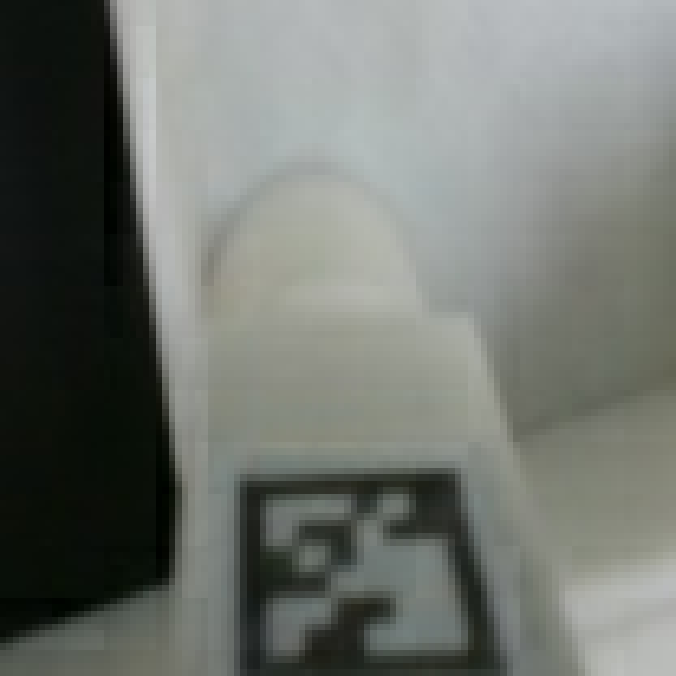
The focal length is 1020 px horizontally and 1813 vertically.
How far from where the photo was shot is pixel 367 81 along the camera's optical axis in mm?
136

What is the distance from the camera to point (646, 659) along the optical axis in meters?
0.128

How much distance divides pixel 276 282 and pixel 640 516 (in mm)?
49

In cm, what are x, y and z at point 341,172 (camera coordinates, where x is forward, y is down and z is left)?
(13.8, -1.3, 0.0)

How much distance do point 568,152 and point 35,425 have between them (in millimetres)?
77

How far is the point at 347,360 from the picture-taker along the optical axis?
0.353ft

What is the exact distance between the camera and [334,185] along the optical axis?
13.7 cm

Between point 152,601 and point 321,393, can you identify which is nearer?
point 321,393

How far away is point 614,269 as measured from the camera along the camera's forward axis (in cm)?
14.6

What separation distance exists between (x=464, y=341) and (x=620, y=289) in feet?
0.151

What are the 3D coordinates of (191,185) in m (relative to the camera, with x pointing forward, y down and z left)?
(0.131, -0.011, 0.019)

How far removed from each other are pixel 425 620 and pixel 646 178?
0.076 metres

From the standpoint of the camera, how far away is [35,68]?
0.134m

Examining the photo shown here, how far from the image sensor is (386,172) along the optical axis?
5.48 inches

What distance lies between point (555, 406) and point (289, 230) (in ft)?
0.143

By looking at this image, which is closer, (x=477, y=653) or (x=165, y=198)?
(x=477, y=653)

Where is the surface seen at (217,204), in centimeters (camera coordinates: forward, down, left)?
(13.7, -1.0, 1.6)

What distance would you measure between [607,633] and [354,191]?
0.148 feet

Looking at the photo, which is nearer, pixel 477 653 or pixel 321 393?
pixel 477 653

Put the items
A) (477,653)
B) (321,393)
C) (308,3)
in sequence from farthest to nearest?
1. (308,3)
2. (321,393)
3. (477,653)

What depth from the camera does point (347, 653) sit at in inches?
3.11

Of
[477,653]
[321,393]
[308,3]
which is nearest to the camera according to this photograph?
[477,653]

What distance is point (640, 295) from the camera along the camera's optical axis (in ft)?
0.481
